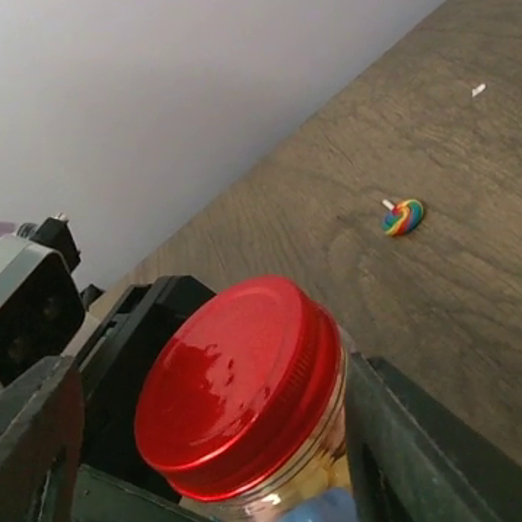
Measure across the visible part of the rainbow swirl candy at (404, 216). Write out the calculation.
Real span ≈ 2.9 cm
Endpoints: (387, 234), (420, 201)
Span in the image = √((420 - 387)² + (234 - 201)²) = 47 px
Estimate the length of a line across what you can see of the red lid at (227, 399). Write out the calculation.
Real span ≈ 5.8 cm
Endpoints: (158, 469), (320, 307)
Span in the image = √((320 - 158)² + (469 - 307)²) = 229 px
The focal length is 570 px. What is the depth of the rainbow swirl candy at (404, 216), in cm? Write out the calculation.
Depth = focal length × real span / span in the image = 570 × 2.9 / 47 = 35.2 cm
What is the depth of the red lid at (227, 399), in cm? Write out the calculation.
Depth = focal length × real span / span in the image = 570 × 5.8 / 229 = 14.4 cm
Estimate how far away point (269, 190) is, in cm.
54.0
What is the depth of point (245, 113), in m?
0.664
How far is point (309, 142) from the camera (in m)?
0.554
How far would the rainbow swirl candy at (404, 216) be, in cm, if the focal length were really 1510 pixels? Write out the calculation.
Depth = focal length × real span / span in the image = 1510 × 2.9 / 47 = 93.2 cm
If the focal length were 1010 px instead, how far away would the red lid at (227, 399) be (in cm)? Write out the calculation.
Depth = focal length × real span / span in the image = 1010 × 5.8 / 229 = 25.6 cm
